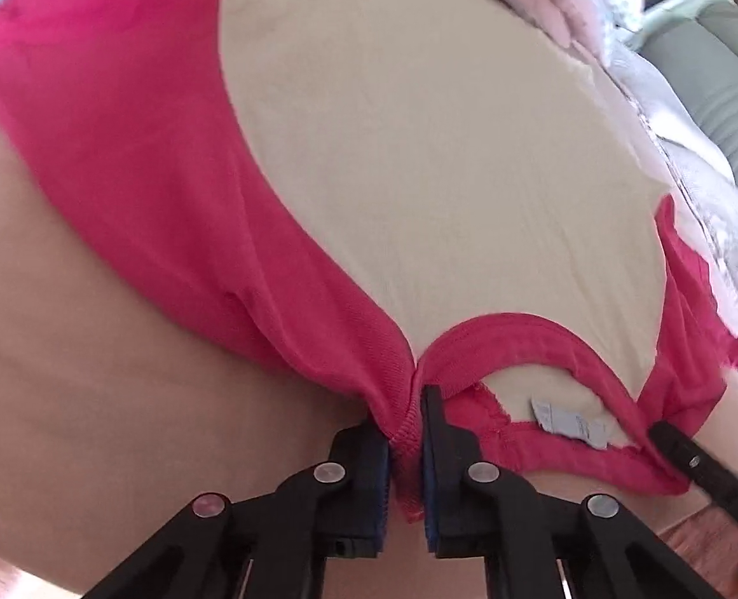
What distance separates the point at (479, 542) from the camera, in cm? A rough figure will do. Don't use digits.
Seven centimetres
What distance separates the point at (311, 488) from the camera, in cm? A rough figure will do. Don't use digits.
Eight centimetres
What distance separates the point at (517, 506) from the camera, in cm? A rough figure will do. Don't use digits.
Seven centimetres
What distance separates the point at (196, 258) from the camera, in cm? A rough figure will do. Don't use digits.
Fourteen centimetres
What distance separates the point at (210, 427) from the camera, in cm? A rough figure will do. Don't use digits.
Thirteen centimetres
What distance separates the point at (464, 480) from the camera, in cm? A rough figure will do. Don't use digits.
Eight centimetres
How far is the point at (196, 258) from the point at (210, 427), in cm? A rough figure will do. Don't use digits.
Six centimetres
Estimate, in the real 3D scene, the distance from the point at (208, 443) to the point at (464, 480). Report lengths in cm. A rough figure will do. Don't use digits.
Nine centimetres
